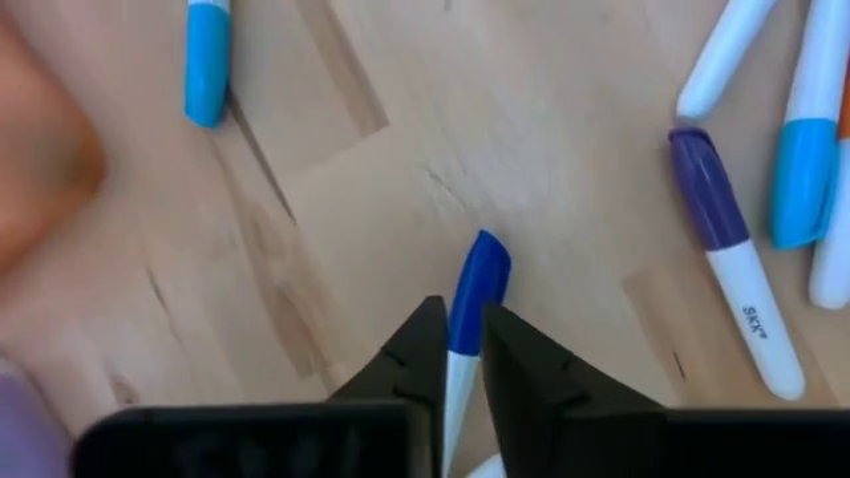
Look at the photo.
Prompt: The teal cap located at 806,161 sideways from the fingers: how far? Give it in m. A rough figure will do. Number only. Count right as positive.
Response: 0.10

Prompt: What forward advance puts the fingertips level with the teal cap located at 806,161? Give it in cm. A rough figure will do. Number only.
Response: 3

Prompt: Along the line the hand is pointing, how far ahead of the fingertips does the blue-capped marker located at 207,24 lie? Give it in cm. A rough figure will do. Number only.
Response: 6

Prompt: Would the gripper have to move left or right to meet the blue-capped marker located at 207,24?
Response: left

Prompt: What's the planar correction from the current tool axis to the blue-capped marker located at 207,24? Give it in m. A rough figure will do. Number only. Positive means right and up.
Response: [-0.08, 0.07]

